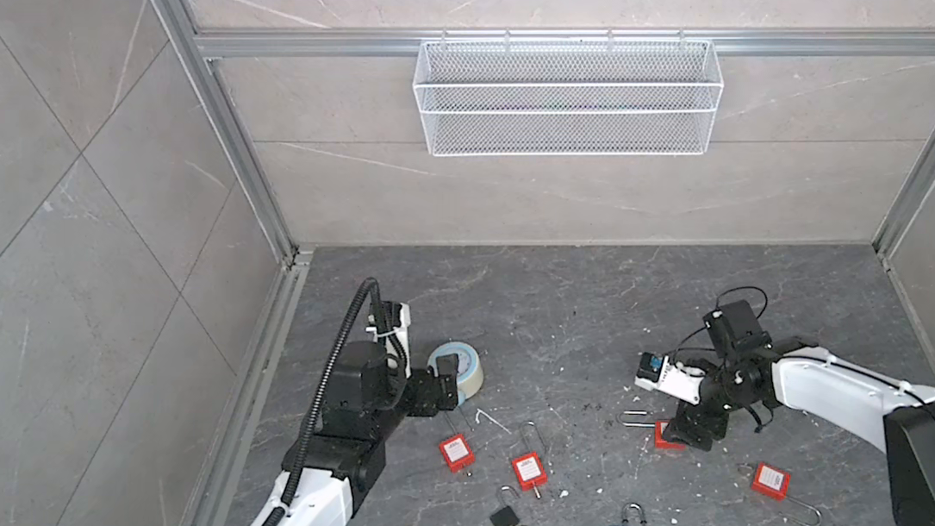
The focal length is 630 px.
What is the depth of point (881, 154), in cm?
111.8
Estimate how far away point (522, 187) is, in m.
1.163
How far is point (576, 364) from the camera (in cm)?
106.2
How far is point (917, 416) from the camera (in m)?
0.512
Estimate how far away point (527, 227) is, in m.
1.234
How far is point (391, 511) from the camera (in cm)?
90.1
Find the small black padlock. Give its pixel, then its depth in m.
(505, 518), 0.893 m
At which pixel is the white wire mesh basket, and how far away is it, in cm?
(670, 96), 91.9 cm
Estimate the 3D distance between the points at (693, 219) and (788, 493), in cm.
54.6
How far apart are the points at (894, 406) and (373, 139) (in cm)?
89.2
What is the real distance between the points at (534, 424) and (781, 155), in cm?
63.6
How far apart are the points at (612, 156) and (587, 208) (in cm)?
13.4
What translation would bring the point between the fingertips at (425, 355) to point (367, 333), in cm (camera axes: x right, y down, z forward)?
-4.2, -3.7, -12.2
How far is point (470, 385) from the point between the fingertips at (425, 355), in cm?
14.7
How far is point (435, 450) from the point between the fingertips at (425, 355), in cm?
18.2
